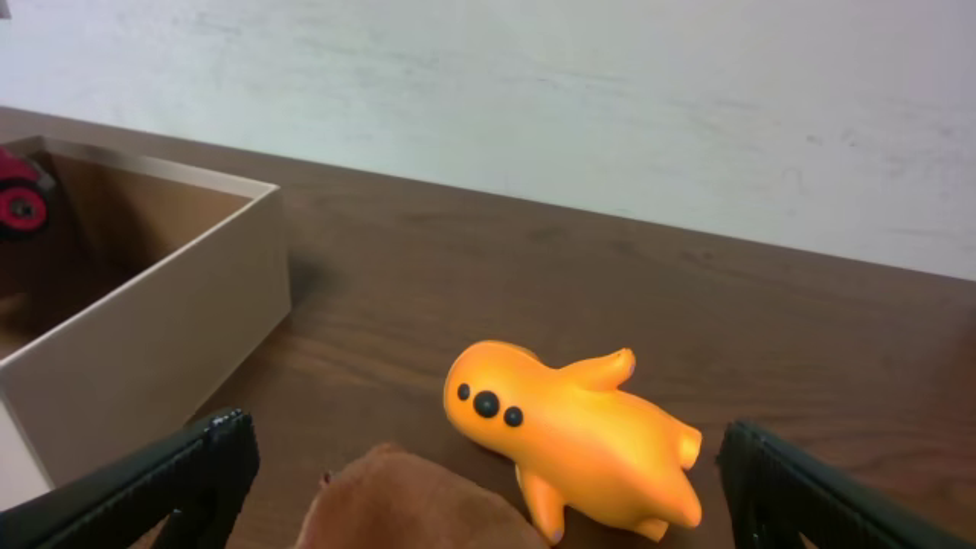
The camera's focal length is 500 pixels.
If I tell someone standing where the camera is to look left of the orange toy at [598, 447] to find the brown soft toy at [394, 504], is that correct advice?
yes

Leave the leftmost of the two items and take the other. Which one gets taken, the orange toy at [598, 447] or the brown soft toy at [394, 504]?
the orange toy

